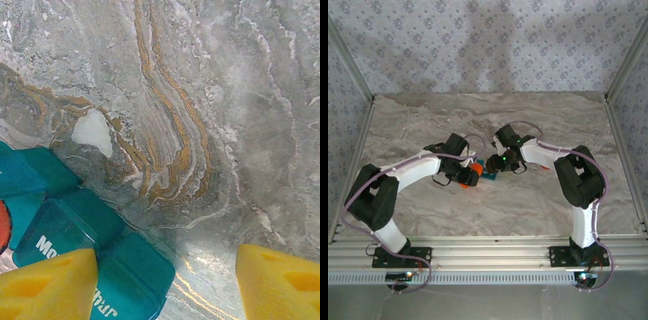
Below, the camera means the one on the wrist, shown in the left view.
Q1. Please say whether the teal containers near x=70, y=227 lies to the right of the robot's hand. (yes/no)
A1. no

